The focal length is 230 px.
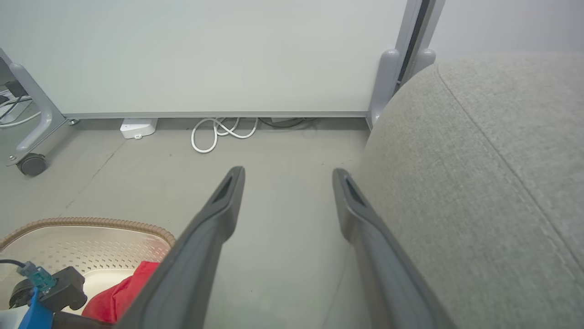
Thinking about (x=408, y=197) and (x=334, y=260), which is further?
(x=334, y=260)

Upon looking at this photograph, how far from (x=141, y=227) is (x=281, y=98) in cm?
42.4

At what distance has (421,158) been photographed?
18.3 cm

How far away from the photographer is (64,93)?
0.596m

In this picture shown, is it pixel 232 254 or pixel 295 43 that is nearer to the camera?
pixel 232 254

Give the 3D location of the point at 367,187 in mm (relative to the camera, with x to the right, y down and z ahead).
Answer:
(102, 33, 296)

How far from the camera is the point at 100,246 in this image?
13.47 inches

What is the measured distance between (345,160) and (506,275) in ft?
1.619

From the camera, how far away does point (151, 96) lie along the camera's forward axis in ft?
1.952

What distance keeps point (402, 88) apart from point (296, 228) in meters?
0.325

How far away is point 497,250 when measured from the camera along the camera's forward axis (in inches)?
4.37

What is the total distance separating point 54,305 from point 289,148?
0.518m

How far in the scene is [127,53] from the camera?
20.08 inches

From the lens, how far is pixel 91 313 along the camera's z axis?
31.3 cm

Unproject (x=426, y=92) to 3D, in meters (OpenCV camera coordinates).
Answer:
(0.132, -0.067, 0.213)

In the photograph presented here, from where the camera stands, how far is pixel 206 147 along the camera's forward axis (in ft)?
2.095

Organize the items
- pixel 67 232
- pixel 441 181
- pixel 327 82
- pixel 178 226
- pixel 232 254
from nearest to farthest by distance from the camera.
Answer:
pixel 441 181, pixel 67 232, pixel 232 254, pixel 178 226, pixel 327 82

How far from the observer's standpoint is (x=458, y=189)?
143 mm

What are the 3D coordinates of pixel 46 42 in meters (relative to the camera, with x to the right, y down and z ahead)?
(-0.584, -0.286, 0.491)

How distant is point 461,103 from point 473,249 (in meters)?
0.116

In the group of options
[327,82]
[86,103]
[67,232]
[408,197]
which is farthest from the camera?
[86,103]

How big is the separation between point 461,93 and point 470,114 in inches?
1.17
